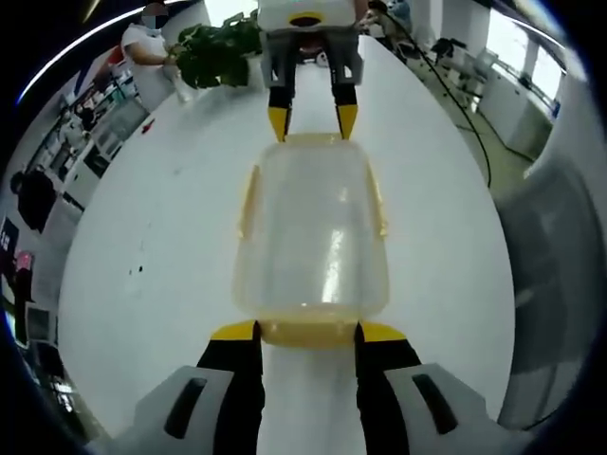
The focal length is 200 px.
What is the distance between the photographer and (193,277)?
0.755 feet

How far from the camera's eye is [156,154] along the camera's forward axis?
40.1 cm

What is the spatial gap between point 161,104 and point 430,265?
1.21 m

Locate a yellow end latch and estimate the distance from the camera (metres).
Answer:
[306, 332], 0.110 metres

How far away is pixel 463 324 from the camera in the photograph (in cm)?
16.4

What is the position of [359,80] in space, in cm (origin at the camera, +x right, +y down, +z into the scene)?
(5.0, -14.4, 15.2)

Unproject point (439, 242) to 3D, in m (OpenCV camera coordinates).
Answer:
(0.166, 0.017, 0.216)

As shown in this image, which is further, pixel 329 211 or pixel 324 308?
pixel 329 211

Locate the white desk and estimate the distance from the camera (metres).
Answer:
(142, 218), 0.296 metres

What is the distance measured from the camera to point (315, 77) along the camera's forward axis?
476 millimetres

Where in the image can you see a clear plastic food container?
[310, 237]

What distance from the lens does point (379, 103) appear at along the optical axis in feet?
1.21

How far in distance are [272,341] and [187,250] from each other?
20.9 centimetres

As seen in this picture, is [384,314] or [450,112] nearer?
[384,314]

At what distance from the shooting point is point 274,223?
0.21 metres

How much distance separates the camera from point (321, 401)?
149mm

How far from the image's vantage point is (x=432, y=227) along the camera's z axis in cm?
22.6

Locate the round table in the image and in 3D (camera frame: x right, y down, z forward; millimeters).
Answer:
[161,237], at (-242, 15, 267)

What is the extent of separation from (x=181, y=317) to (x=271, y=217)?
179 millimetres

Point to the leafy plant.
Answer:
(221, 49)

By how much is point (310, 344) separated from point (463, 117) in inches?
104.90

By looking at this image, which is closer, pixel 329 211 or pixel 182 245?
pixel 329 211
